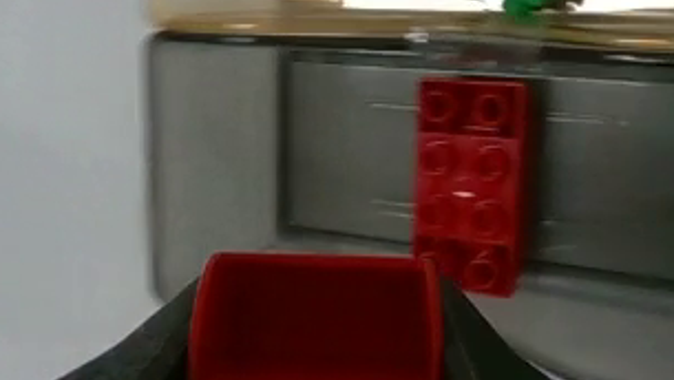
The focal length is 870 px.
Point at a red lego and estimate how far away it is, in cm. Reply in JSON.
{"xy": [474, 120], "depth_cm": 25.2}
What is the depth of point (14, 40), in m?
0.35
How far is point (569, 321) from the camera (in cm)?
27.0
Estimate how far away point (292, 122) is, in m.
0.30
